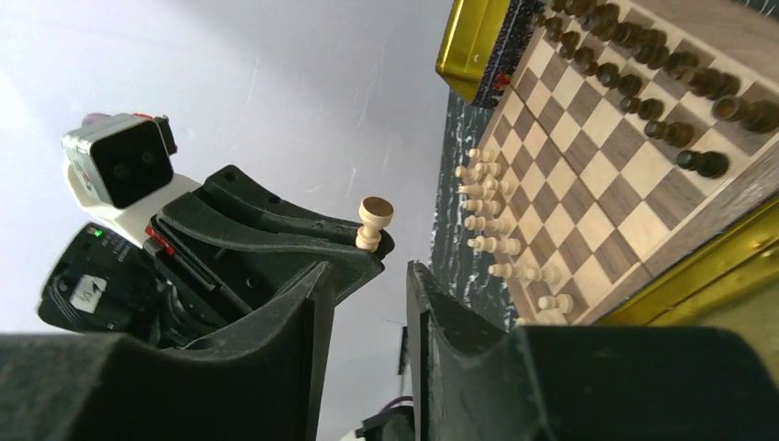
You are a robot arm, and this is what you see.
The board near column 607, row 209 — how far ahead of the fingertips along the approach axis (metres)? The along-axis distance from the fingertips to the board near column 607, row 209 works out to 0.121 metres.
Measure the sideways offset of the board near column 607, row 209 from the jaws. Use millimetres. Centering the tool tip on the board near column 607, row 209 calls for a sideways translation of 177 millimetres right.
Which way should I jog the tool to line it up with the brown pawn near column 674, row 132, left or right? Compared with the jaws, the brown pawn near column 674, row 132 is off to the right.
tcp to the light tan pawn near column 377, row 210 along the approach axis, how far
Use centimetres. The axial distance from the jaws to the light tan pawn near column 377, row 210 is 3.8 centimetres.
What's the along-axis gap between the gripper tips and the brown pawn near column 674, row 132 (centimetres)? Moving straight along its axis, the tool tip reaches the level of the brown pawn near column 674, row 132 after 11.7 centimetres.
